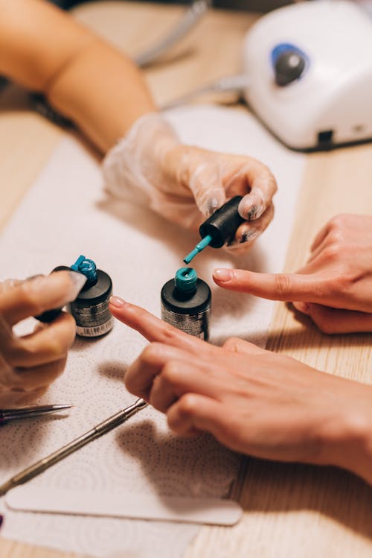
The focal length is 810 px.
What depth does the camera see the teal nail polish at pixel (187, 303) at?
24.1 inches.
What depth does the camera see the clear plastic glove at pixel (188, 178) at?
27.7 inches.
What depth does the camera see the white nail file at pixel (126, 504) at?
21.7 inches.
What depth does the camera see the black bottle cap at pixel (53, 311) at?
22.3 inches.
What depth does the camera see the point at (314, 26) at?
34.2 inches.
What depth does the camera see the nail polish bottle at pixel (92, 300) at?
24.5 inches.
